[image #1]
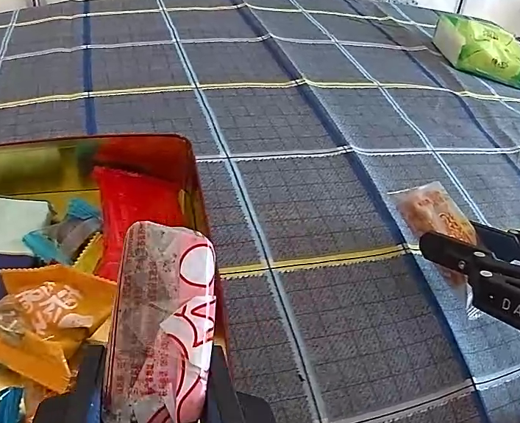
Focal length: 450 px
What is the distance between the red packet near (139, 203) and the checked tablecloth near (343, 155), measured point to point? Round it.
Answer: 19 centimeters.
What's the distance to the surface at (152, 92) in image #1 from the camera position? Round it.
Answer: 41 centimeters.
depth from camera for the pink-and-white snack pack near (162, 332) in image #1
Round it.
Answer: 10 centimeters.
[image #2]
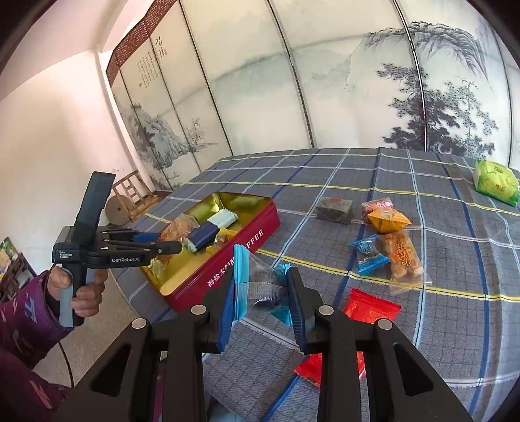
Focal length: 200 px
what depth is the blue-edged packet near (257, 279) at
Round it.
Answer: 11 centimeters.
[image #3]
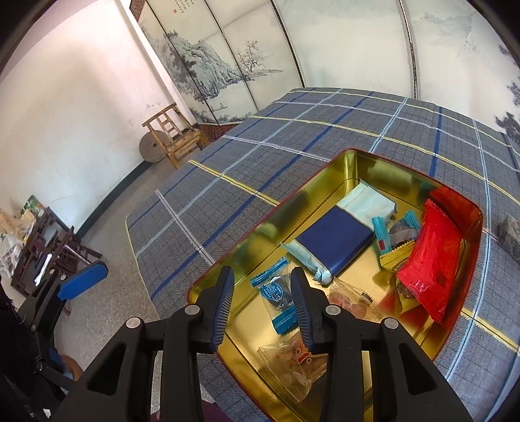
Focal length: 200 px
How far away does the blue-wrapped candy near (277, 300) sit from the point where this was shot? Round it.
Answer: 16 centimeters.
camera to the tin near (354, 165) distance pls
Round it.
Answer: 21 centimeters.
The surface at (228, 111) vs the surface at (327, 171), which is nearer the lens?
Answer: The surface at (327, 171).
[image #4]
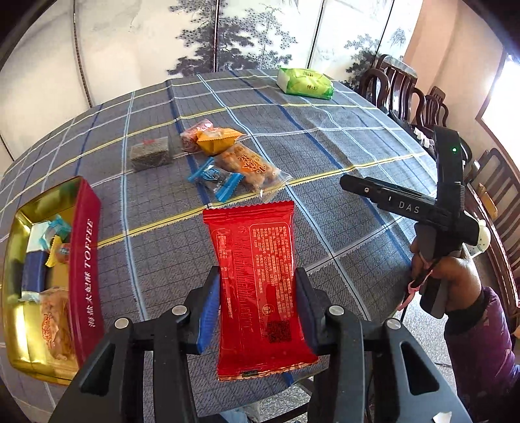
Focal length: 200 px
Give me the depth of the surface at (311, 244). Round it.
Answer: 22 centimeters.
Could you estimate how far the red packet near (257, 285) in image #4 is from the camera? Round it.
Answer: 11 centimeters.
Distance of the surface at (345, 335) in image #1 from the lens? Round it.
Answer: 27 centimeters.
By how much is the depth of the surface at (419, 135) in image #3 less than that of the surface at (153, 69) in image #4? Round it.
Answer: 23 centimeters.
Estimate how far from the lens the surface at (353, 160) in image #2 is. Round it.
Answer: 51 centimeters.
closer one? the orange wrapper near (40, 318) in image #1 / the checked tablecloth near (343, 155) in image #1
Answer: The orange wrapper.
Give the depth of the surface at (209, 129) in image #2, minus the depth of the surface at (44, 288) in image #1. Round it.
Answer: 93 centimeters.
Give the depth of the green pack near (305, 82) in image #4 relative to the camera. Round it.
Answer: 40 centimeters.
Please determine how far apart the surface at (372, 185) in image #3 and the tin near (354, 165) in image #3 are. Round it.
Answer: 3 centimeters.
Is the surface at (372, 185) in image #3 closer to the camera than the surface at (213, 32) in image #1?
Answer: Yes.
